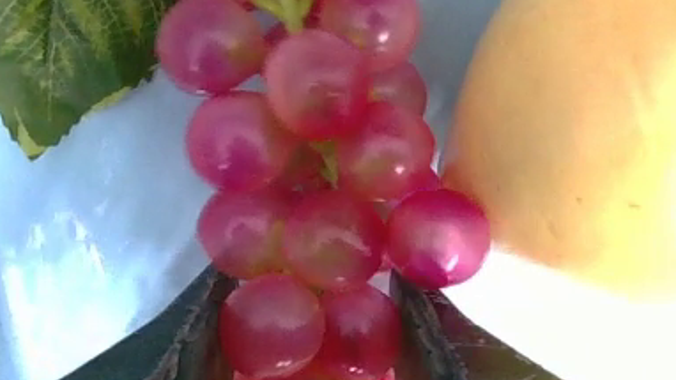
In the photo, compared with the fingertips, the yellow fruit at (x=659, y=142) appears higher.
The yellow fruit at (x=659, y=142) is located 7.7 cm from the end effector's fingertips.
